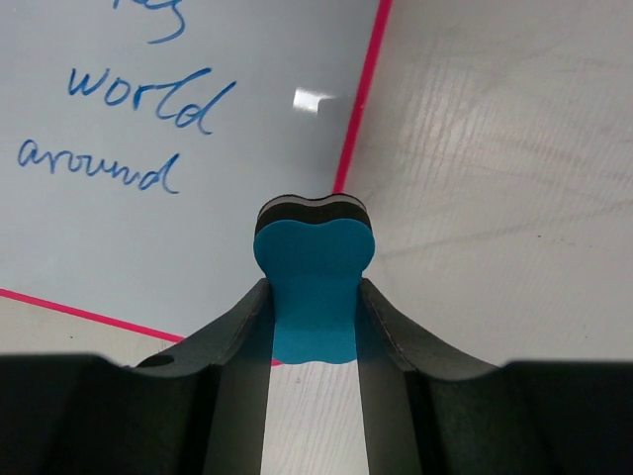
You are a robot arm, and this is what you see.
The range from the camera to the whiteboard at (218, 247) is 24.2cm.
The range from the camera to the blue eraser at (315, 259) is 13.5cm.
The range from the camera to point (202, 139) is 21.6cm.
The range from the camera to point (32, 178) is 23.8cm.
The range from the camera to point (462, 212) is 21.4cm.
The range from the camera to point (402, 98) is 19.5cm.
